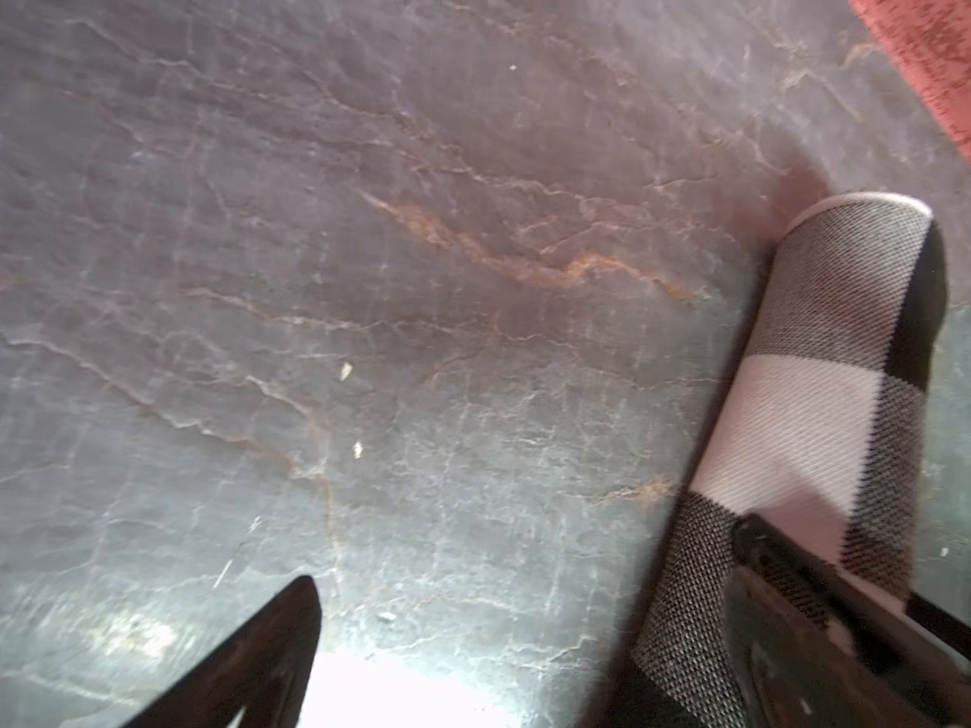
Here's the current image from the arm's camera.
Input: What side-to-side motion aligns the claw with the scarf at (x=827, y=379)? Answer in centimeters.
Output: 14.0 cm to the right.
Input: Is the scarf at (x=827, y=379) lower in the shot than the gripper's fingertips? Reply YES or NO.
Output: NO.
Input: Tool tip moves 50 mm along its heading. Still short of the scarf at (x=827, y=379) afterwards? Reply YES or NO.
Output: YES.
